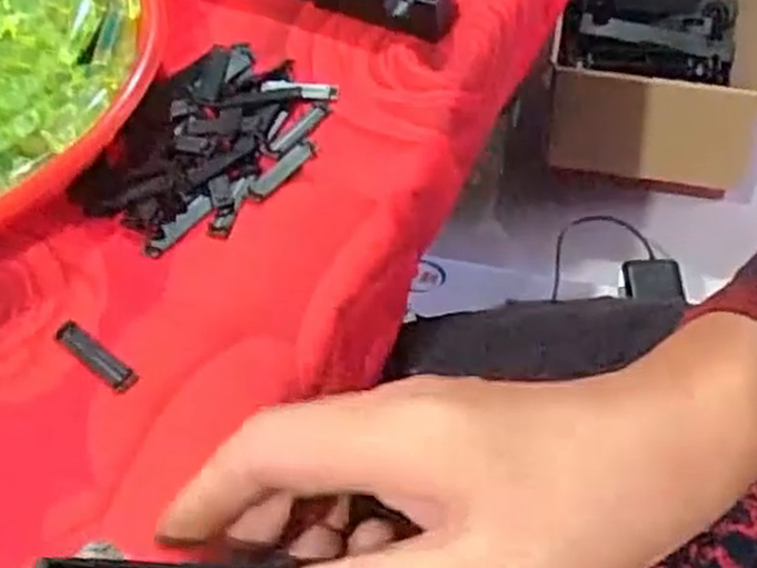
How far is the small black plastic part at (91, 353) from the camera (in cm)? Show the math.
Edge pixels: (58, 328), (131, 387)
True span ≈ 4.0 cm
Apparent span = √((131 − 58)² + (387 − 328)²) = 94 px
Focal length ≈ 890 px
Distance = focal length × true span / apparent span = 890 × 4.0 / 94 = 37.9 cm
